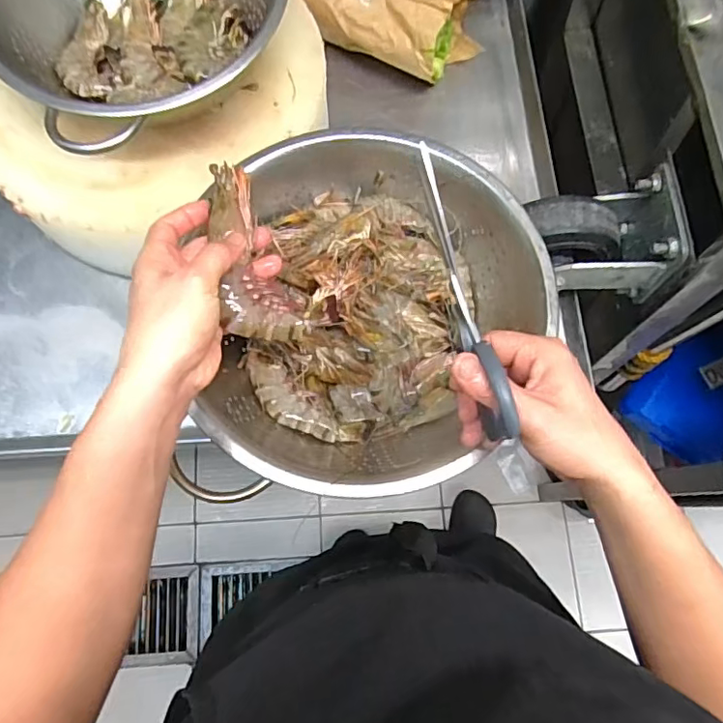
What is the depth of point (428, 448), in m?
0.464
